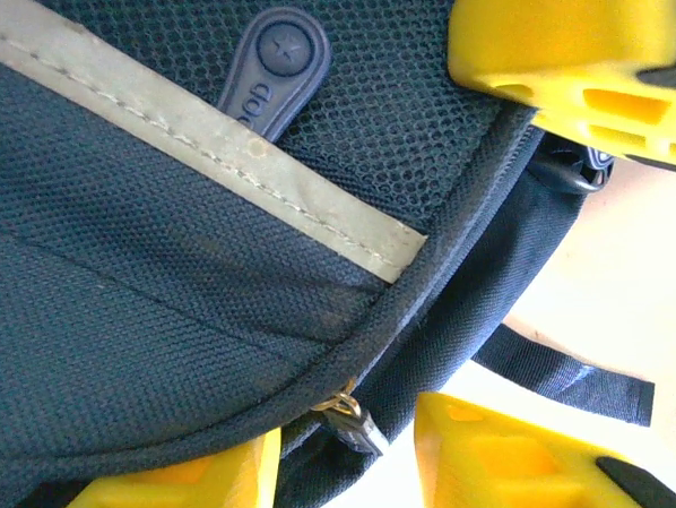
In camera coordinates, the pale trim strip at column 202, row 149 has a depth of 6.9 centimetres.
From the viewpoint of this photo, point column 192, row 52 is 6.9 centimetres away.
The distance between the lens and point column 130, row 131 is 6.8 centimetres.
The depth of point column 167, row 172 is 6.9 centimetres.
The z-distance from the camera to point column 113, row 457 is 6.6 centimetres.
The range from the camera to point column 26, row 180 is 6.9 centimetres.
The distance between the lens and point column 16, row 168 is 6.9 centimetres.
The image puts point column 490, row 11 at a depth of 6.2 centimetres.
